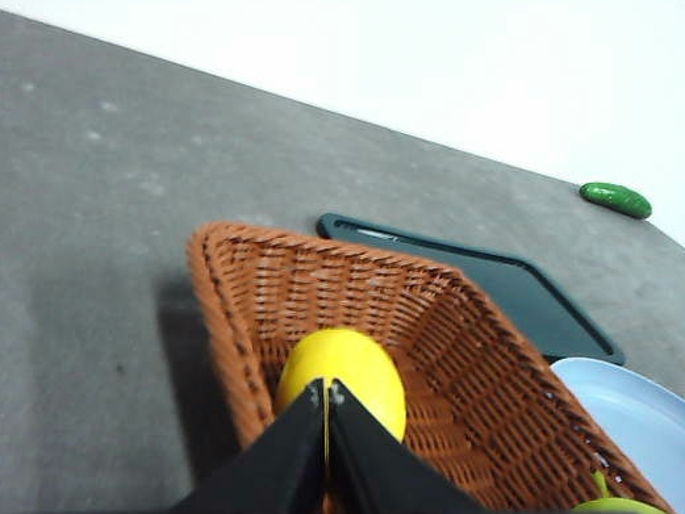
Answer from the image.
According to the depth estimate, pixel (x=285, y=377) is 26 cm from the camera.
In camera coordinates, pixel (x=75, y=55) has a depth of 60 cm.
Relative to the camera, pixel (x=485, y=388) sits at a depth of 35 cm.
